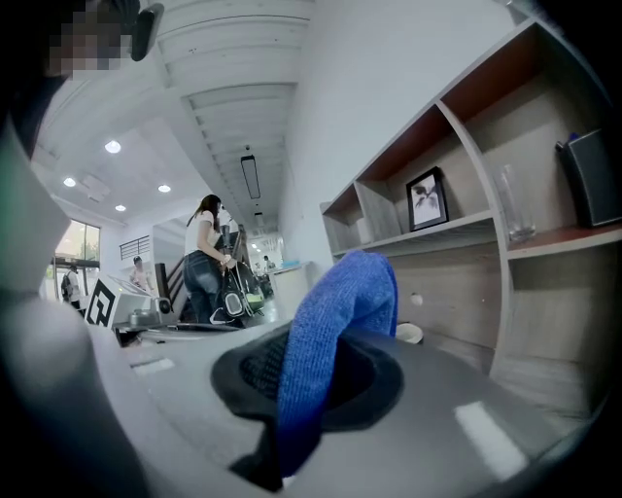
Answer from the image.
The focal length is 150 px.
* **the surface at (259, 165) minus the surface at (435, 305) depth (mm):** 1962
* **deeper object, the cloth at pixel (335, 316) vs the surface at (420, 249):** surface at (420, 249)
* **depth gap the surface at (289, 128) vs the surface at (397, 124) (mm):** 1199
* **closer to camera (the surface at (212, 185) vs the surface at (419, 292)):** surface at (419, 292)
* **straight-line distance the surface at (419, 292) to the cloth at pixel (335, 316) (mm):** 507
